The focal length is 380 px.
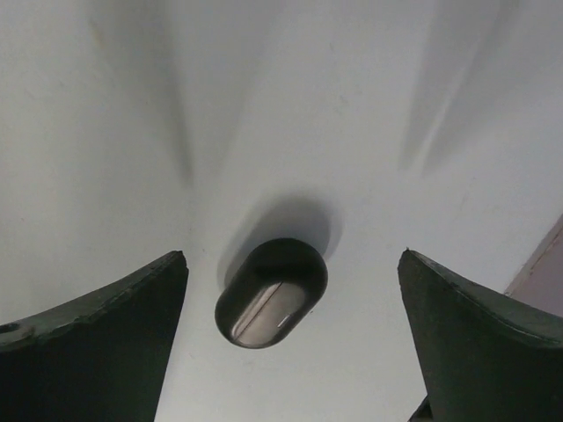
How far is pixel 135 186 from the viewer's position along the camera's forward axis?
159 mm

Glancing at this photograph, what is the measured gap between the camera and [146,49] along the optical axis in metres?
0.129

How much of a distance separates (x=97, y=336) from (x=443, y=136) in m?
0.136

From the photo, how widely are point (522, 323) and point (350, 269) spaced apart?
0.383 ft

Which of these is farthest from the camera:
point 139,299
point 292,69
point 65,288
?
point 65,288

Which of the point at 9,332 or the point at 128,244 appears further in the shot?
the point at 128,244

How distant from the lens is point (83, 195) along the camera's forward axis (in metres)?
0.161

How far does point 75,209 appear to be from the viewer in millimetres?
165

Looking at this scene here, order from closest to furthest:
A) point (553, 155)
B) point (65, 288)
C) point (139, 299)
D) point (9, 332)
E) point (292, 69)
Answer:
1. point (9, 332)
2. point (139, 299)
3. point (292, 69)
4. point (553, 155)
5. point (65, 288)

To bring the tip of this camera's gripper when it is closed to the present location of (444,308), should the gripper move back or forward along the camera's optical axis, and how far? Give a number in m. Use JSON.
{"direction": "back", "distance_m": 0.047}

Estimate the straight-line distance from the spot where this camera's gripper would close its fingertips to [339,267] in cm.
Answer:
4.7

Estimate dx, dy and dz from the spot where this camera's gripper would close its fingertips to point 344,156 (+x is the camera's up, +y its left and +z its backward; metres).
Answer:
(0.040, -0.021, -0.004)

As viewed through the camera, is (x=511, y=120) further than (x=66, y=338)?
Yes

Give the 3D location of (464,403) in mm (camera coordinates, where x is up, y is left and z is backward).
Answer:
(-48, -45, -91)

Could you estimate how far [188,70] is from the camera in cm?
13.3

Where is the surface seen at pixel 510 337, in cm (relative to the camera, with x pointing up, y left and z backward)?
(-2.5, -4.5, -7.1)

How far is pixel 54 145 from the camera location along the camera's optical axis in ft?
0.485

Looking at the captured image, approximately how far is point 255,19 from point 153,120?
52 millimetres

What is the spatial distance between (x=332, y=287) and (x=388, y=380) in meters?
0.098

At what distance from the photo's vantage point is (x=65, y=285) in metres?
0.191

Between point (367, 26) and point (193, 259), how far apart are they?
0.125 m

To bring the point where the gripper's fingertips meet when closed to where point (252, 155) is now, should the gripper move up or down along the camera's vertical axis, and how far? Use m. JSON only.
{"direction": "up", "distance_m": 0.040}

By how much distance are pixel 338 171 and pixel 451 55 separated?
5.9 centimetres

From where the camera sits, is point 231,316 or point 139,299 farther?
point 231,316

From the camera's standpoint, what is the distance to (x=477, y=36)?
128 mm

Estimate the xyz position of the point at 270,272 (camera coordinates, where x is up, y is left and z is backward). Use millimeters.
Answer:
(-27, 5, -167)

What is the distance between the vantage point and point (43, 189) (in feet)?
0.522
